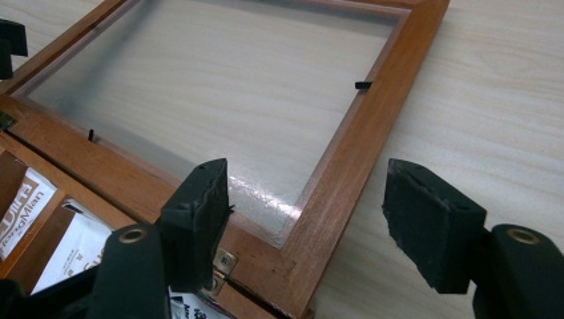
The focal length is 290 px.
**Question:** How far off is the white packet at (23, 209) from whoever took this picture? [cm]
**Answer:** 16.7 centimetres

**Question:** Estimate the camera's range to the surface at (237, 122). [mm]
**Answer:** 193 millimetres

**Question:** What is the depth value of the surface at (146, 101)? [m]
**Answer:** 0.223 metres

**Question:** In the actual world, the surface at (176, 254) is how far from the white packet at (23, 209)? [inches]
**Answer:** 6.2 inches

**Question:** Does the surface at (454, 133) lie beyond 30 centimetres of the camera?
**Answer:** No

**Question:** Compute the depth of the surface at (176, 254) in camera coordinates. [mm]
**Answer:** 70 millimetres

